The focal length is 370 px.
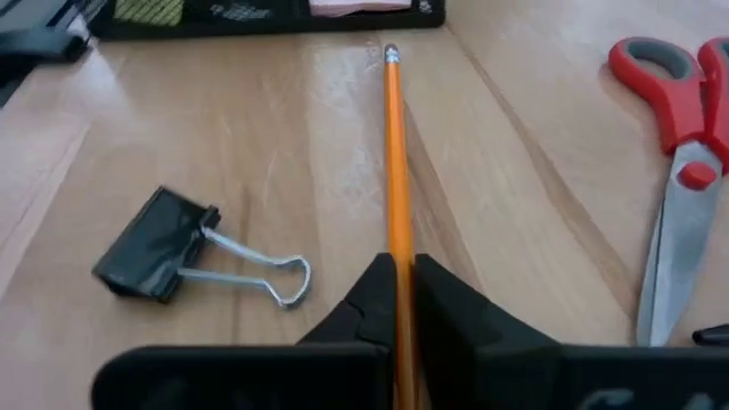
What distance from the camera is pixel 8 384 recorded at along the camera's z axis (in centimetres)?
5.8

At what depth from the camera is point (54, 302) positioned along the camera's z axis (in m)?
0.065

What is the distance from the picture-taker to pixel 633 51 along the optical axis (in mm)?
122

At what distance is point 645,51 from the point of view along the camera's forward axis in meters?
0.121

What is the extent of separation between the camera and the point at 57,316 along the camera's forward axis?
64 millimetres

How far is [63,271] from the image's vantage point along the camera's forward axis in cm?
6.8

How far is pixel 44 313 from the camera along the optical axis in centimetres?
6.4

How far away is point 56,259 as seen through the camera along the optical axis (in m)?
0.069

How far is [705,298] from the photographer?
7.4 cm

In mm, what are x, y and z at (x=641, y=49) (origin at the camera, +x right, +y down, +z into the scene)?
(92, -52, 121)

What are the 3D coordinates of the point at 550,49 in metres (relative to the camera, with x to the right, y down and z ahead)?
(0.062, -0.053, 0.123)

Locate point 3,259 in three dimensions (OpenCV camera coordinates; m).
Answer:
(-0.068, 0.010, 0.068)
